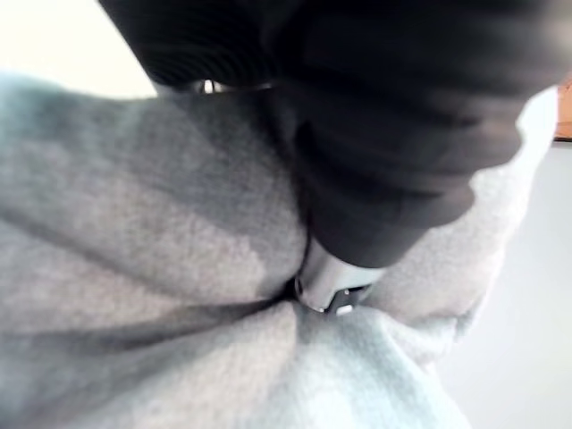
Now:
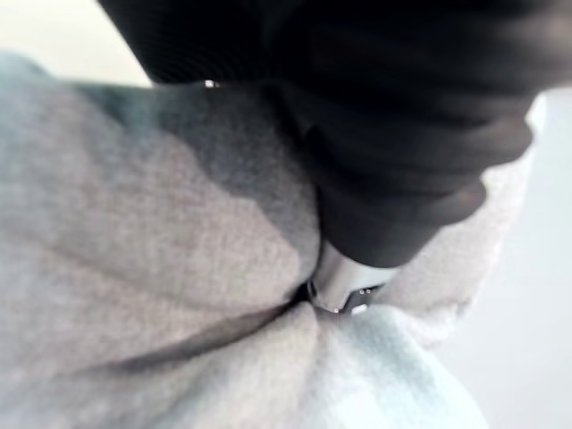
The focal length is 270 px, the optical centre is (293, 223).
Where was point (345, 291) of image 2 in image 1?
moved
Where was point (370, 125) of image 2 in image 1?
on the gripper
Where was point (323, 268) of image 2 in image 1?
moved
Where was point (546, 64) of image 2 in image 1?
on the gripper
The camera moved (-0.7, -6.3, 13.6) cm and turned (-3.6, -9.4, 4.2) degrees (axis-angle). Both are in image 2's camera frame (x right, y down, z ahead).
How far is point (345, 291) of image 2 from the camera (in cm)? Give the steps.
Same point in image 1: it moved, so can't triangulate
Depth by eye ≈ 8.3 cm
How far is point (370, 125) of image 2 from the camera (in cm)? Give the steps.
Same point in image 1: it moves with the camera, so can't triangulate
Depth by eye ≈ 5.0 cm
